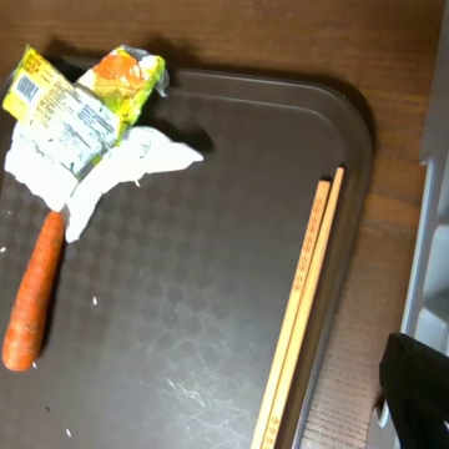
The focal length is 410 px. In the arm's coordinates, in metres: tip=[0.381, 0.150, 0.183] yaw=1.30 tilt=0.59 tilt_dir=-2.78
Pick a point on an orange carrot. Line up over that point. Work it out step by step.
Orange carrot: at (28, 313)
Going straight down, the gripper lands at: (278, 285)
Gap right in the image: about -0.190 m
Gap up in the image: about -0.031 m
Image right, in the arm's axes = (cos(yaw), sin(yaw)) = (cos(1.30), sin(1.30)) = (0.267, 0.964)
Image up, in the arm's axes = (-sin(yaw), cos(yaw)) = (-0.964, 0.267)
Move = gap right * image right + gap up * image up = -0.190 * (0.267, 0.964) + (-0.031) * (-0.964, 0.267) = (-0.021, -0.191) m
Target = tip + move = (0.381, 0.150) + (-0.021, -0.191) = (0.360, -0.041) m
Distance to move = sqrt((-0.021)^2 + (-0.191)^2) = 0.192 m
Already lined up (within 0.02 m)? 0.192 >= 0.02, so no
